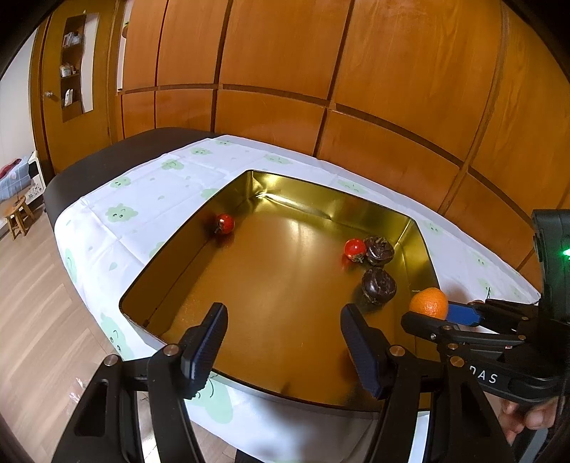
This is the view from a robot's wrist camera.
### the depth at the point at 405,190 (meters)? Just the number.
0.496

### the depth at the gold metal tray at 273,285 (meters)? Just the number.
0.232

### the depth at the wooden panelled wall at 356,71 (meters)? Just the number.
0.376

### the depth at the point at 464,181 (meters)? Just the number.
0.395

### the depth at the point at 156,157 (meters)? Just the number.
0.439

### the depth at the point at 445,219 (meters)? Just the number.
0.455

